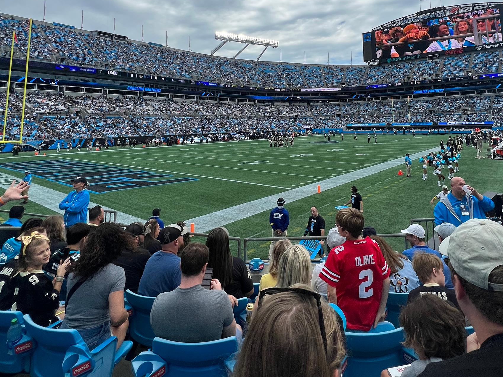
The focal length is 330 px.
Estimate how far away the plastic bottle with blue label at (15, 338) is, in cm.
326.4
